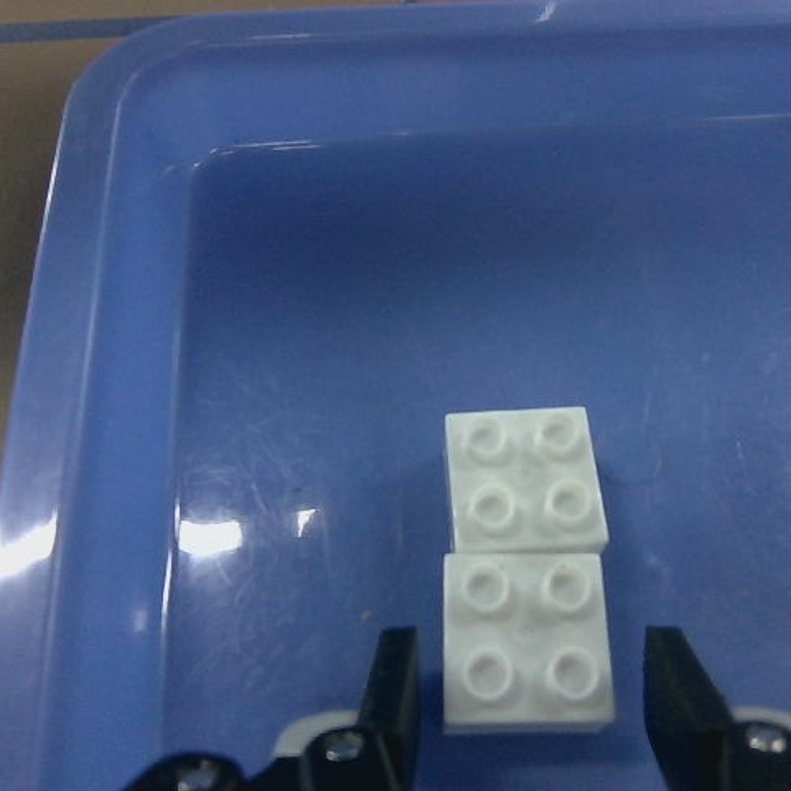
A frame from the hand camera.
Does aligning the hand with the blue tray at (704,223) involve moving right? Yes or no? Yes.
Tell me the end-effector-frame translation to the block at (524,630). Getting the fingertips onto the block at (524,630) requires moving 0.1 in to the left, 0.6 in up and 0.4 in back.
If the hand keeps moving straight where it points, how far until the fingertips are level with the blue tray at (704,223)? Ignoring sideways offset, the blue tray at (704,223) is ahead of the fingertips along the tool axis by 3.1 in.
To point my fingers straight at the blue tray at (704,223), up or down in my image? The gripper, to aim squarely at the blue tray at (704,223), must move in the image up.
